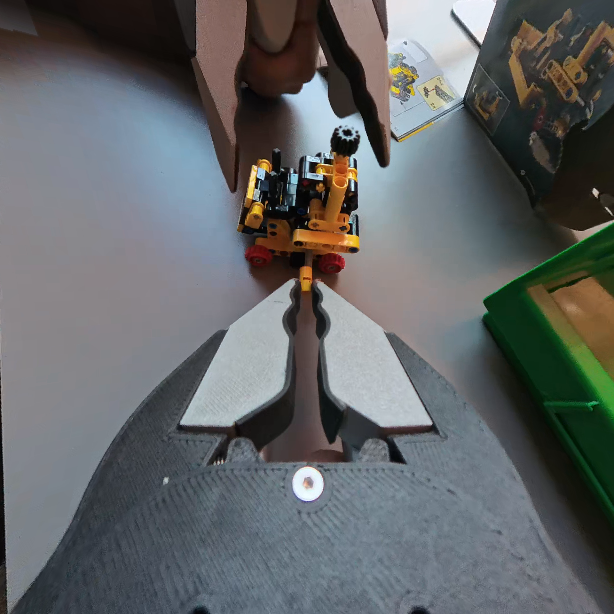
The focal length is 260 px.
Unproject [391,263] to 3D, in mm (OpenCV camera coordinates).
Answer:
(62, -32, 189)

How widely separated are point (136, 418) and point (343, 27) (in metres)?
0.209

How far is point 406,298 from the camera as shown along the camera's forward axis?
0.180 meters

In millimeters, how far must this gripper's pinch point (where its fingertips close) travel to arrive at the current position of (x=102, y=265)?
132

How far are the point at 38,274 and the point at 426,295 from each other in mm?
251

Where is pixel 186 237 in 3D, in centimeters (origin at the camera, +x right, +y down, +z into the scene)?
(-8.4, -4.8, 17.9)

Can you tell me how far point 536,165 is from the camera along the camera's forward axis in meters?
0.207

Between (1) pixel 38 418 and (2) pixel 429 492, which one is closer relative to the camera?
(2) pixel 429 492

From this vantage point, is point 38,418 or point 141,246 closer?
point 38,418

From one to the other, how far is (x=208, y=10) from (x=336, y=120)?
134mm

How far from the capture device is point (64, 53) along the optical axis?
0.229m

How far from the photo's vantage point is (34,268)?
0.160 m

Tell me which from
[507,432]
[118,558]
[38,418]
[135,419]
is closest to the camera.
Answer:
[118,558]

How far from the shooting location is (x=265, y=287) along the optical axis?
0.172m

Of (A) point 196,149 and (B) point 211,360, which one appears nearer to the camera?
(B) point 211,360

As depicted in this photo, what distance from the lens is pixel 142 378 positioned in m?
0.145

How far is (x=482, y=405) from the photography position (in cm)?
15.9

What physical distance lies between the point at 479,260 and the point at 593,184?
0.272 feet

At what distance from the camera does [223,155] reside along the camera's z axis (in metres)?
0.149

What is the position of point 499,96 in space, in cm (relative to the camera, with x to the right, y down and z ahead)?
(16.4, -18.0, 22.0)

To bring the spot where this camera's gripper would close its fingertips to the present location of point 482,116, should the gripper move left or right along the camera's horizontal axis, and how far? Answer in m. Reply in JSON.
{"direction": "right", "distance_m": 0.168}

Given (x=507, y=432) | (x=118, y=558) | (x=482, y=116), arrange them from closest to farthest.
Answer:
(x=118, y=558) < (x=507, y=432) < (x=482, y=116)

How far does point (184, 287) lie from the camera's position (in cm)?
16.6

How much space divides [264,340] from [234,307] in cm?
8.1

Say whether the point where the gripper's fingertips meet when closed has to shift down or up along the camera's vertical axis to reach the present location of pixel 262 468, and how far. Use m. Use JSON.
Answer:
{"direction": "down", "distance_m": 0.047}

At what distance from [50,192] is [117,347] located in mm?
128

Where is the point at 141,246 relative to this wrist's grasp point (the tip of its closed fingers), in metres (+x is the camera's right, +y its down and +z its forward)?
(-0.110, -0.026, 0.020)
